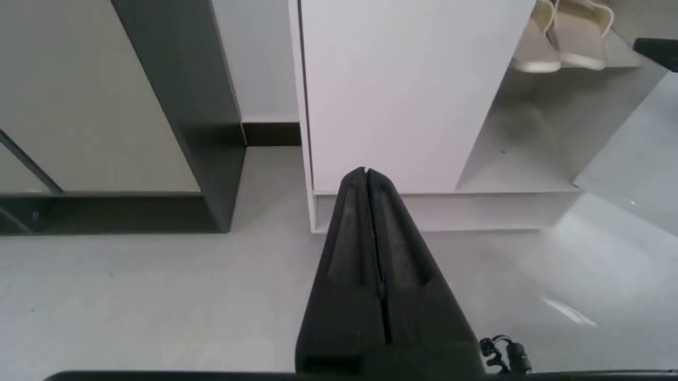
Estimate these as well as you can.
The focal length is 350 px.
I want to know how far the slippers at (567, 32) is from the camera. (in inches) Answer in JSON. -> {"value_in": 21.3}
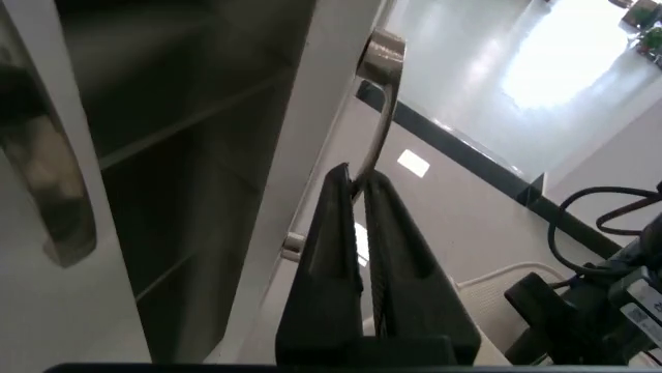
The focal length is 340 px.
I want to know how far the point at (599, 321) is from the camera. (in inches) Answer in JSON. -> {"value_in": 9.8}
